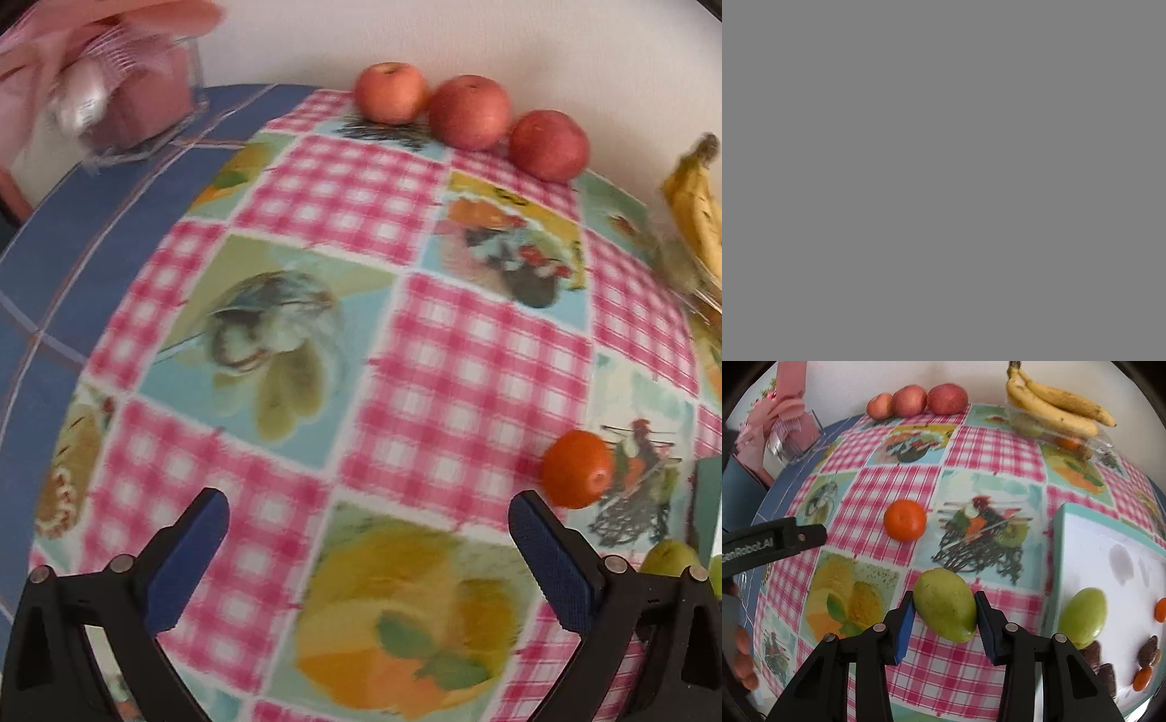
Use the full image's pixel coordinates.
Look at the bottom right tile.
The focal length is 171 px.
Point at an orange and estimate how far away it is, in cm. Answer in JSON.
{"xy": [905, 520], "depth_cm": 13.5}
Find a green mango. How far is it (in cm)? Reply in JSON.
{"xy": [945, 604], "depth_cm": 9.6}
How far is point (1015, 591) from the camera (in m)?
0.13
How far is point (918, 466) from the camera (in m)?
0.19
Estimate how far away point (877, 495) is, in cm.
18.7
